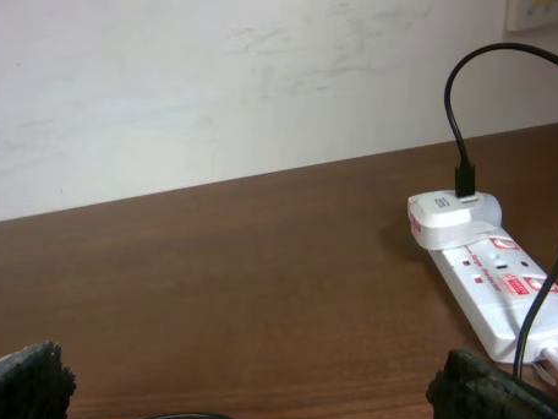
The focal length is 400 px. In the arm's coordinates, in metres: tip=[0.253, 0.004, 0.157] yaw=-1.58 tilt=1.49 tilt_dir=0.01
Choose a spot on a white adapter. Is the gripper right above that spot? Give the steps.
White adapter: pixel (452, 221)
Going straight down, the gripper lands: below the image
Offset right in the image ≈ 0.143 m
Offset up in the image ≈ 0.223 m
Image right, in the arm's axes = (cos(yaw), sin(yaw)) = (cos(-1.58), sin(-1.58)) = (-0.009, -1.000)
Image up, in the arm's axes = (-sin(yaw), cos(yaw)) = (1.000, -0.009)
Move = offset right × image right + offset up × image up = 0.143 × (-0.009, -1.000) + 0.223 × (1.000, -0.009) = (0.222, -0.145) m
Target = tip + move = (0.253, 0.004) + (0.222, -0.145) = (0.475, -0.141) m
Distance to move = √(0.222² + (-0.145)²) = 0.265 m
Lined up (within 0.02 m)? 0.265 ≥ 0.02, so no
